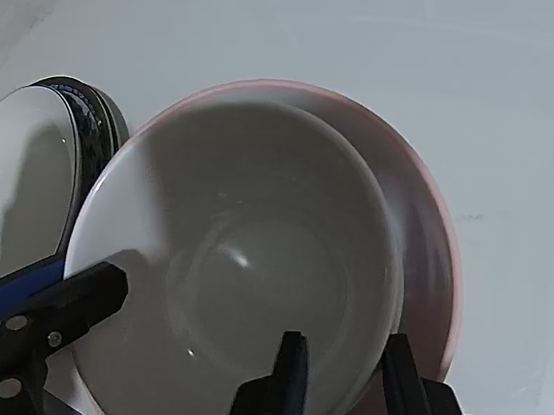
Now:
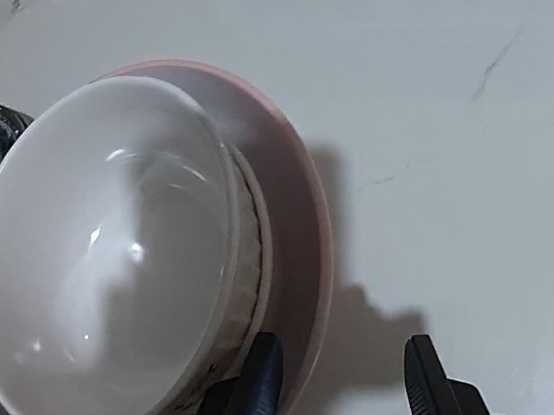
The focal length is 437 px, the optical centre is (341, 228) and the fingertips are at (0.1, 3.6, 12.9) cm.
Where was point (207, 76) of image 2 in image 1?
[330, 101]
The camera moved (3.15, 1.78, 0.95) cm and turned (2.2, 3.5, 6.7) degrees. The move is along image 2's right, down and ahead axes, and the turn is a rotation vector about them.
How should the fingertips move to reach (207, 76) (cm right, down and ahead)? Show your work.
Match in image 1: (330, 101)
Lens distortion: too large to triangulate
Estimated depth: about 13.9 cm
Right of the camera: about -4.6 cm
Down from the camera: about -5.2 cm
From the fingertips = (right, down, depth) - fingertips = (-4.6, -5.2, 13.9) - (0.1, 3.6, 12.9) = (-4.7, -8.8, 1.0) cm
Between the fingers? no
